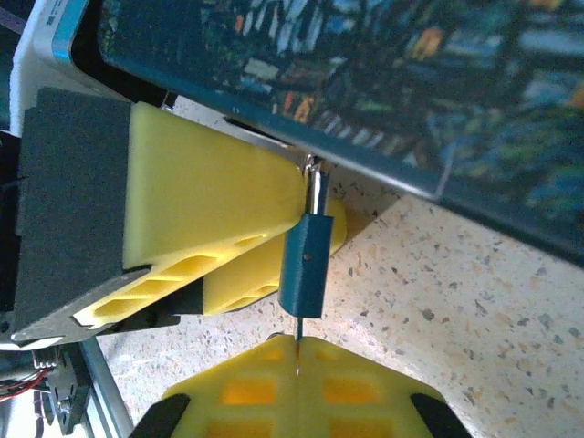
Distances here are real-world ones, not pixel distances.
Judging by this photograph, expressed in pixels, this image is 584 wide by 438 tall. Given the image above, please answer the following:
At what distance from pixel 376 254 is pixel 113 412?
10.38 inches

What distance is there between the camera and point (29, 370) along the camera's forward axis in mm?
346

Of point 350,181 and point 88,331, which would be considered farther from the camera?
point 350,181

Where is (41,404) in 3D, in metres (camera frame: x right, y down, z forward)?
(-0.285, 0.206, 0.400)

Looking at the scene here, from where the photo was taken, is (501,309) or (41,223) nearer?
(41,223)

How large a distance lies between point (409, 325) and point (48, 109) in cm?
11.4

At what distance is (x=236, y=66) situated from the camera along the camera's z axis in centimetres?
6.2

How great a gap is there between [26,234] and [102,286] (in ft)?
0.079

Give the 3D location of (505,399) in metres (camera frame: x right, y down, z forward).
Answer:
(0.056, 0.047, 0.094)

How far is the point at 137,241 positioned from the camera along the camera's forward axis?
67mm

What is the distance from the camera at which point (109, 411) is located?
0.279 metres

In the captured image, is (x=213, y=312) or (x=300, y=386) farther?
(x=213, y=312)

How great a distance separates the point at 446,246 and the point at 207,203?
73 mm

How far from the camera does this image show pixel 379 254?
123mm

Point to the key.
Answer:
(297,327)

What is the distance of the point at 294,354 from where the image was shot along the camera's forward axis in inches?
3.15

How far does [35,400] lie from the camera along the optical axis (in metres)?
0.410

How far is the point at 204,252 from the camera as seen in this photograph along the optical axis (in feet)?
0.247
